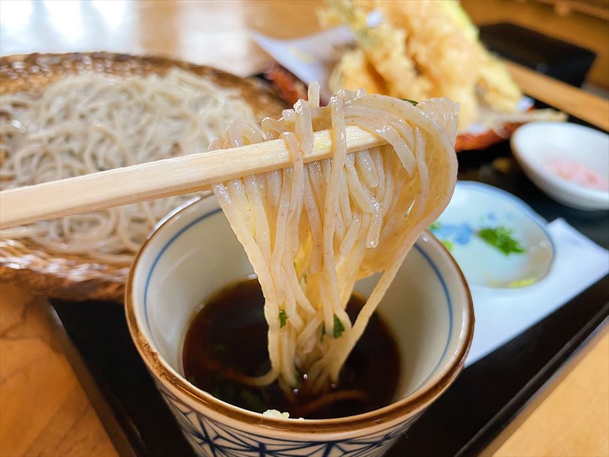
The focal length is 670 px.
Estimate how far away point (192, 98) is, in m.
0.297
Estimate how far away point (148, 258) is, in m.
0.163
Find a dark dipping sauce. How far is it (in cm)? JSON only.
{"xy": [247, 353], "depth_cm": 19.1}
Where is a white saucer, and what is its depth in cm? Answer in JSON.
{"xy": [485, 254], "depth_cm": 26.4}
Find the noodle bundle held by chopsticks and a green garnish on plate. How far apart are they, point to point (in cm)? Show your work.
Noodle bundle held by chopsticks: at (336, 220), depth ≈ 15.5 cm
Green garnish on plate: at (501, 240), depth ≈ 26.8 cm
Gap in the image plane ≈ 7.2 cm
Depth gap = 26.8 − 15.5 = 11.3 cm
Straight-line distance = √(gap in the image plane² + depth gap²) = √(7.2² + 11.3²) = 13.4 cm
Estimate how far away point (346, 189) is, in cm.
15.4
